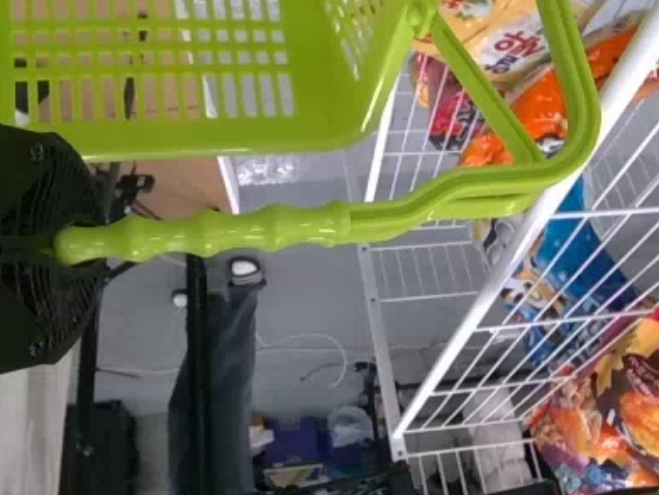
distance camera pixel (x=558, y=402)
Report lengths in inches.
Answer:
~26.7 in
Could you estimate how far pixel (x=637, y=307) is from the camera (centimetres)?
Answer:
~49.9 cm
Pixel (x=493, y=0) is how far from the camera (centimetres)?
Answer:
~48.2 cm
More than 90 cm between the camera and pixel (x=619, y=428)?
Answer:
no
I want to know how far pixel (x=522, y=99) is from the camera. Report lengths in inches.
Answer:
~22.2 in
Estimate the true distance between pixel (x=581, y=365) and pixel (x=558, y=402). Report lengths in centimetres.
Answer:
~8.1 cm
